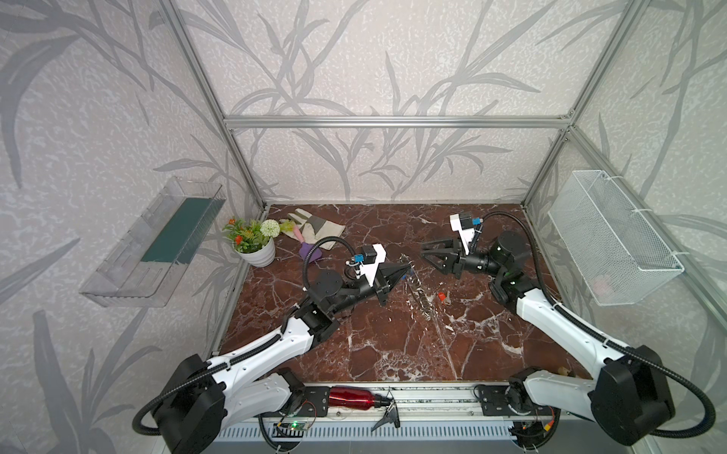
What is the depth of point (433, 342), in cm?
85.8
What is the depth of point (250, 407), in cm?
53.8
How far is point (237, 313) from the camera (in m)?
0.918
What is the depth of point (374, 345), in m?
0.854
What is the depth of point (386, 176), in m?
1.180
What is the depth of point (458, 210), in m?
1.221
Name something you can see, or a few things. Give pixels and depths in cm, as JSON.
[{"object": "purple trowel pink handle", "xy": [305, 248], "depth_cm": 108.5}, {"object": "white ribbed plant pot", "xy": [262, 258], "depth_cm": 97.6}, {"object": "artificial green plant with flowers", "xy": [250, 236], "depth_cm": 88.4}]
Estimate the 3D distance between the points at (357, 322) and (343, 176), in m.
0.600
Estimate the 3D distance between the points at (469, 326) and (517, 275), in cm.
33.1
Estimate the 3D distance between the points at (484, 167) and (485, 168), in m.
0.010
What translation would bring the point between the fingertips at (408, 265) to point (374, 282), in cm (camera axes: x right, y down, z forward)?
-7.9, 3.0, -5.6
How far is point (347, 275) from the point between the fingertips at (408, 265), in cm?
14.7
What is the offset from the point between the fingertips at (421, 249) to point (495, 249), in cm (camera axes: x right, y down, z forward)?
14.8, -0.7, -8.3
